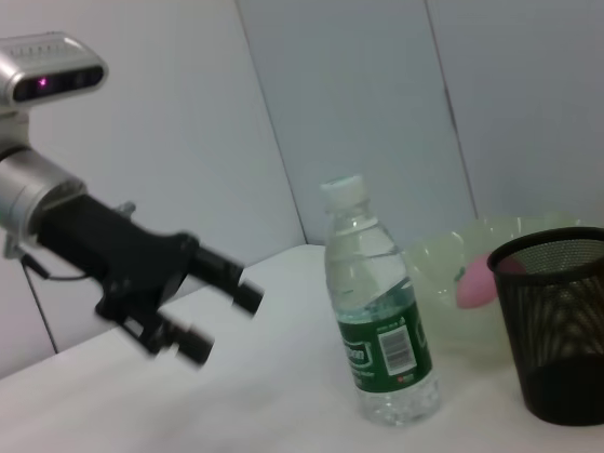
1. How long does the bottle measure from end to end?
17.9 cm
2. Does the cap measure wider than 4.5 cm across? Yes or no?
no
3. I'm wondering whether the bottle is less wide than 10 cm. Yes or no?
yes
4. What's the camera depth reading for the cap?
44.8 cm
